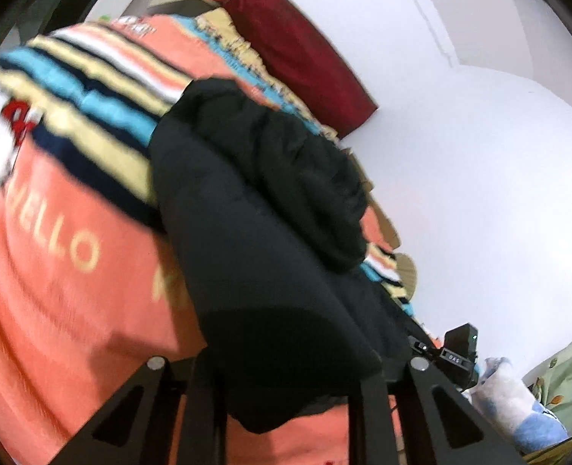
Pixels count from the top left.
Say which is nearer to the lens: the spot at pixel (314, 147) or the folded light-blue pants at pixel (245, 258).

not visible

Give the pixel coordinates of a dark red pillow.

(303, 57)

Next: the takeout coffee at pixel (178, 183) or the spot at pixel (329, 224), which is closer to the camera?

no takeout coffee visible

